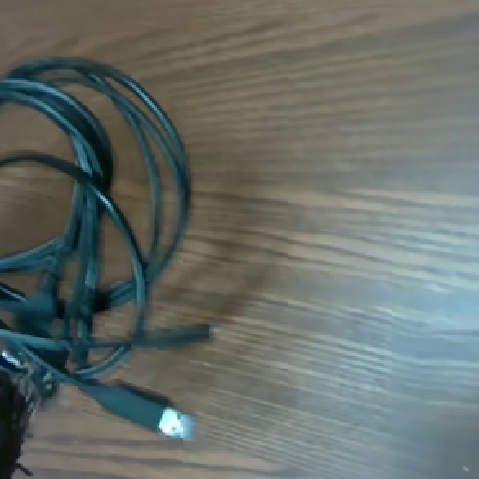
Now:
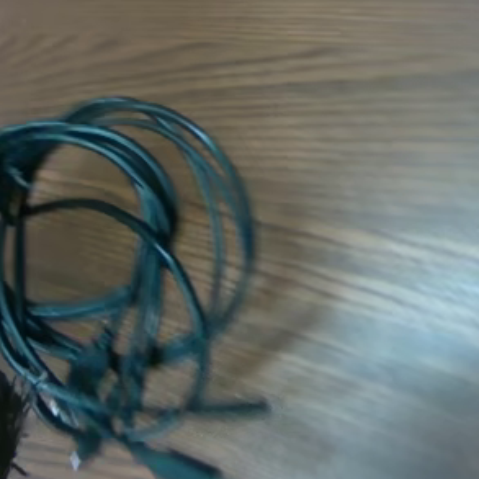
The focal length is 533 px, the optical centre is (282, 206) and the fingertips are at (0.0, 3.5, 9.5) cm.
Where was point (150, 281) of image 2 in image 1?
[89, 226]
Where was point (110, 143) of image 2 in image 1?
[41, 94]
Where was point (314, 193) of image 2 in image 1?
[265, 160]
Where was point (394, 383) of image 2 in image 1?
[354, 333]
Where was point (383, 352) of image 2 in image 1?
[340, 304]
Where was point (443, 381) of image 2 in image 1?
[402, 327]
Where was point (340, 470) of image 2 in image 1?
[309, 426]
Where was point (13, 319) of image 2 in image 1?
out of view
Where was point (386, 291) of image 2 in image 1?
[340, 245]
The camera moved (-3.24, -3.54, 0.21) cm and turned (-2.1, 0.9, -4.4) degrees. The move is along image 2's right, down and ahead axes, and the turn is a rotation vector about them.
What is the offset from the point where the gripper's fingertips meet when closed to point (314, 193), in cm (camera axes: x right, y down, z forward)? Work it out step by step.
In image 1: (265, 160)
Lens distortion: small
With the camera's turn undone = (265, 160) rotated by (2.1, -0.9, 4.4) degrees = (261, 139)
Disparity in y = 139 − 193 = -54 px
Pixels from centre = 139 − 206 = -67 px
Depth = (focal length × move down − pixels from centre × move ahead) / disparity = (533 × (-3.54) − (-67) × 0.21) / (-54) = (-1886.82 − (-14.07)) / (-54) = -1872.75 / (-54) = 34.7 cm
Right of the camera = (x − centre x) × depth / focal length = (314 − 282) × 34.7 / 533 = 2.1 cm
Down from the camera = (y − centre y) × depth / focal length = (193 − 206) × 34.7 / 533 = -0.8 cm
Offset = (right, down, depth) − fingertips = (2.1, -0.8, 34.7) − (0.0, 3.5, 9.5) = (2.1, -4.3, 25.2) cm
If I closed now, would that point be between the fingertips? no
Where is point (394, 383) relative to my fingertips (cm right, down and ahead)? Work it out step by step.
In image 1: (354, 333)
Lens distortion: small
With the camera's turn undone = (354, 333) rotated by (2.1, -0.9, 4.4) degrees = (336, 317)
Disparity in y = 317 − 383 = -66 px
Pixels from centre = 317 − 206 = 111 px
Depth = (focal length × move down − pixels from centre × move ahead) / disparity = (533 × (-3.54) − 111 × 0.21) / (-66) = (-1886.82 − 23.31) / (-66) = -1910.13 / (-66) = 28.9 cm
Right of the camera = (x − centre x) × depth / focal length = (394 − 282) × 28.9 / 533 = 6.1 cm
Down from the camera = (y − centre y) × depth / focal length = (383 − 206) × 28.9 / 533 = 9.6 cm
Offset = (right, down, depth) − fingertips = (6.1, 9.6, 28.9) − (0.0, 3.5, 9.5) = (6.1, 6.1, 19.4) cm
If I closed now, would that point be between the fingertips? no
